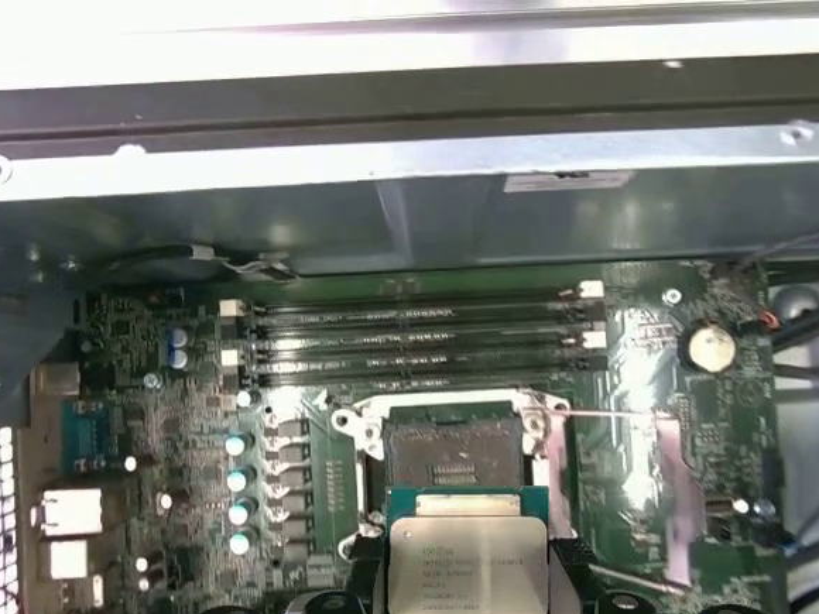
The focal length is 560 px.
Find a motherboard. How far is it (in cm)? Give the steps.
Position in the image: (246, 419)
Opposite edges: (57, 481), (775, 428)
Span in pixels = sqrt((775 - 57)^2 + (481 - 428)^2) = 720 px
Actual span: about 30.6 cm
Depth = focal length * actual span / span in pixels = 560 * 30.6 / 720 = 23.8 cm
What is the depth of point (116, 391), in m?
0.244
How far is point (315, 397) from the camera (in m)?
0.245
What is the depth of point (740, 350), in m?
0.246
